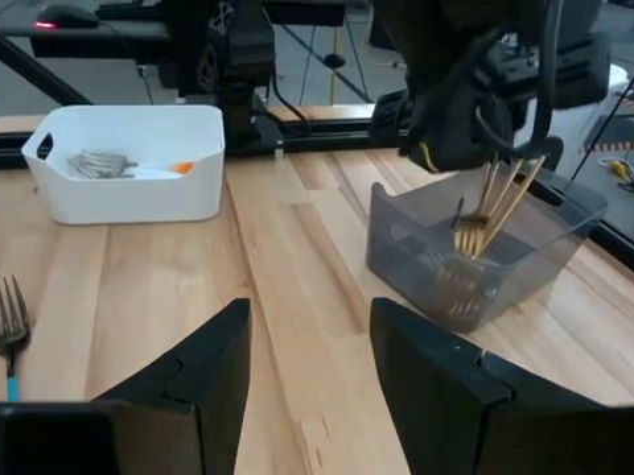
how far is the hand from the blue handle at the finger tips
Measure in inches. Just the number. 11.1
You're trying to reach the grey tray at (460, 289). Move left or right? right
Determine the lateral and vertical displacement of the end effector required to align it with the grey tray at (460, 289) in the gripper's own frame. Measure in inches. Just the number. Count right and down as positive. [5.2, 3.9]
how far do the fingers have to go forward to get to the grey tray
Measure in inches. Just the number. 8.1
